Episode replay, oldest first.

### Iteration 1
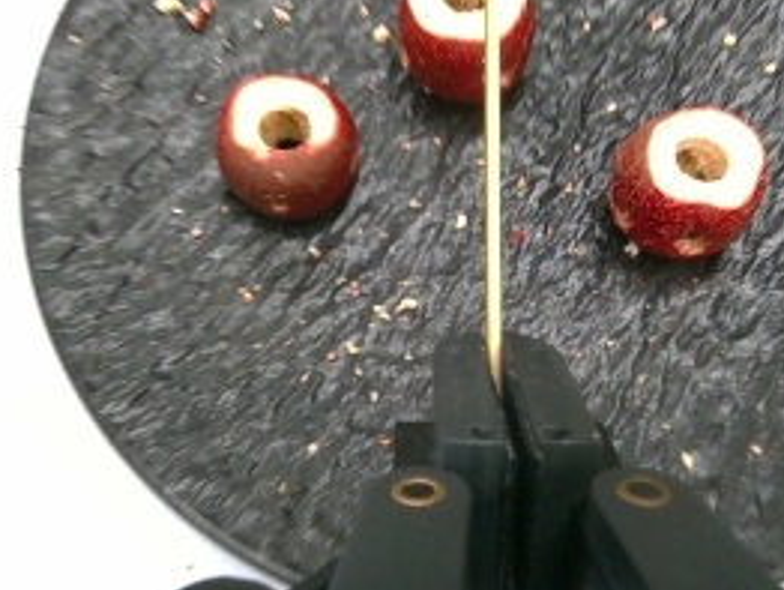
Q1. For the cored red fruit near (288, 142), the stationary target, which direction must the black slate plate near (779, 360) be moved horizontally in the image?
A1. left

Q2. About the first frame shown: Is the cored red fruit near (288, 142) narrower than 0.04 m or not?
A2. yes


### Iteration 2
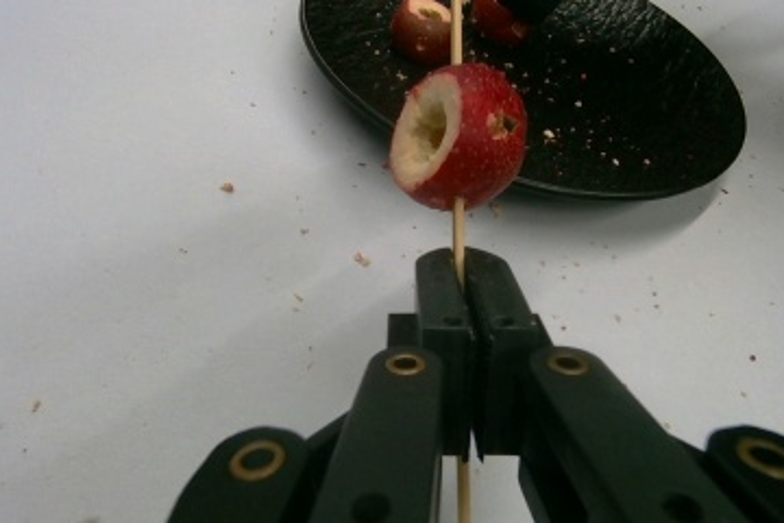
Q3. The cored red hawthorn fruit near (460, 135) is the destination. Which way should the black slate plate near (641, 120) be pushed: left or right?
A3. left


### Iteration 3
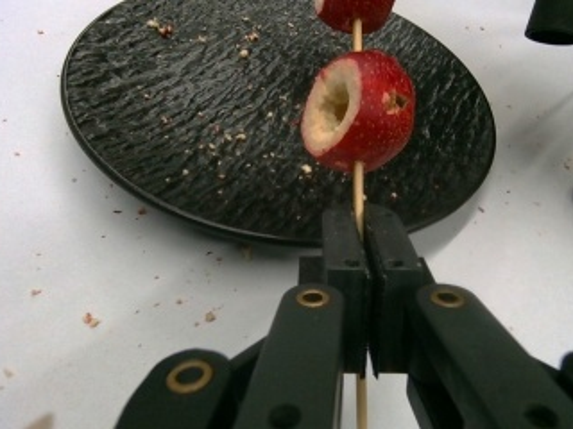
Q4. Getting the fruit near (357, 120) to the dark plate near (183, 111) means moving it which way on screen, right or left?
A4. left

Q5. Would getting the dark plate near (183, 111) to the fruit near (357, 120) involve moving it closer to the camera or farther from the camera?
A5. closer

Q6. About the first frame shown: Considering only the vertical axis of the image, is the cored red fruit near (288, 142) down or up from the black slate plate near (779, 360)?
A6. up

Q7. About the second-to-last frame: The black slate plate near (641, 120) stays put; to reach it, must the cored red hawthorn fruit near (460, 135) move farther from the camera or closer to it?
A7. farther

